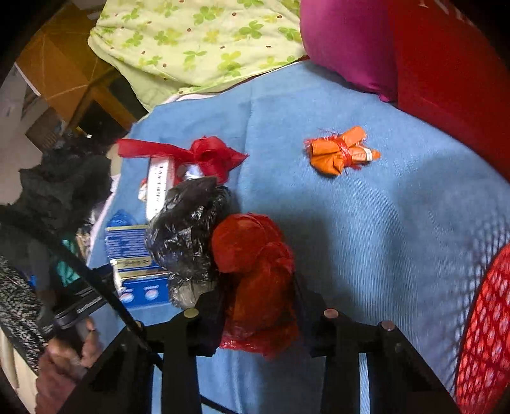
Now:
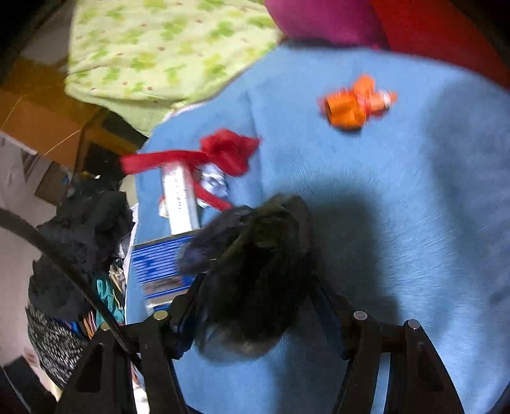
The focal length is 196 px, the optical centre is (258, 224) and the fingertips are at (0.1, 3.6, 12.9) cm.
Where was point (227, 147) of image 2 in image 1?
[213, 156]
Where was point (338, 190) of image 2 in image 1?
[296, 225]
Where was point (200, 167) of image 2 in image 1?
[186, 164]
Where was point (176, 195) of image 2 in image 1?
[157, 185]
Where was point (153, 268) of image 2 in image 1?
[126, 247]
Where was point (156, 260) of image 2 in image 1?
[130, 241]
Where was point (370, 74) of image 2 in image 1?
[363, 127]
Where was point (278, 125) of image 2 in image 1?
[265, 147]
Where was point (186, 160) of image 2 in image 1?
[175, 156]
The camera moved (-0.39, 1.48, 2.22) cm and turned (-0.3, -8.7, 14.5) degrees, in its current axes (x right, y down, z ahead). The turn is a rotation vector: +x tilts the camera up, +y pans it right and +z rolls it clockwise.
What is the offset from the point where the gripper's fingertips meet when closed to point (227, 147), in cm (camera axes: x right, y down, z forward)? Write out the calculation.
In image 1: (213, 156)
Lens distortion: too large to triangulate
Estimated depth: about 20.3 cm
Right of the camera: about -3.5 cm
Down from the camera: about -8.4 cm
Offset = (right, down, depth) - fingertips = (-3.5, -8.4, 20.3) - (0.1, 3.6, 12.9) = (-3.6, -12.0, 7.4) cm
Between the fingers? no
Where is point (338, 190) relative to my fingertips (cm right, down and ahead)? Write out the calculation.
In image 1: (296, 225)
Lens distortion: too large to triangulate
Estimated depth: about 13.8 cm
Right of the camera: about 6.1 cm
Down from the camera: about -2.5 cm
Offset = (right, down, depth) - fingertips = (6.1, -2.5, 13.8) - (0.1, 3.6, 12.9) = (6.0, -6.1, 0.9) cm
Between the fingers? no
